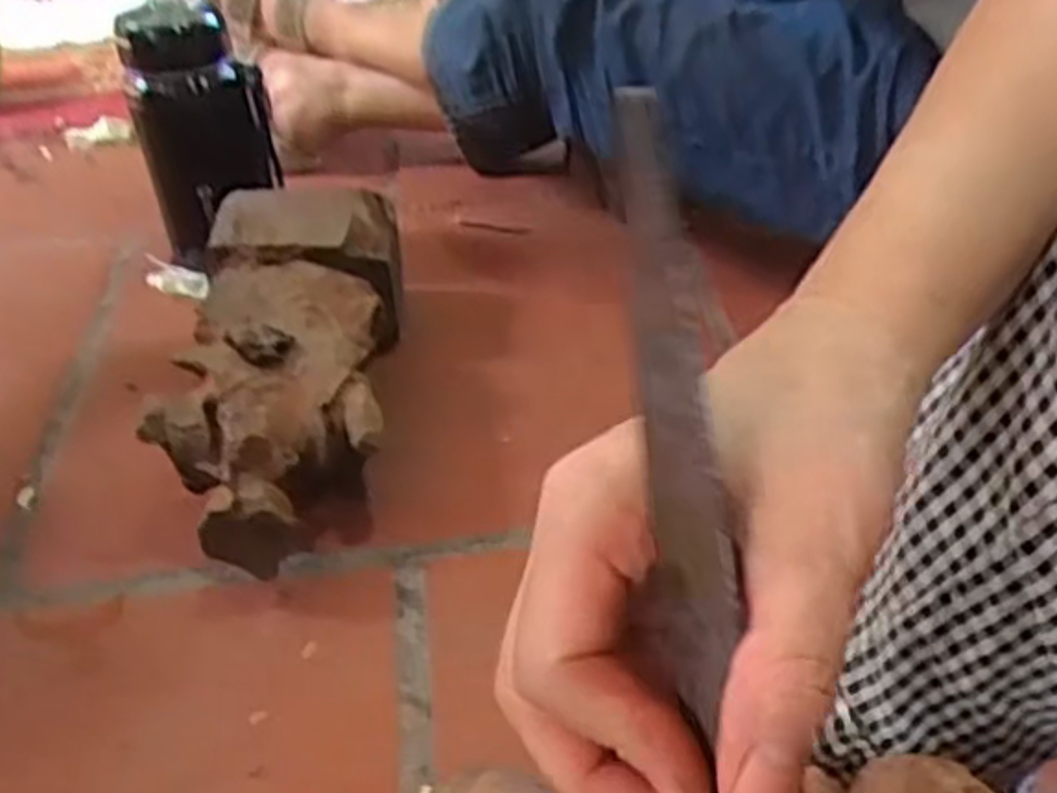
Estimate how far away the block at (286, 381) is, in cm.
79.0
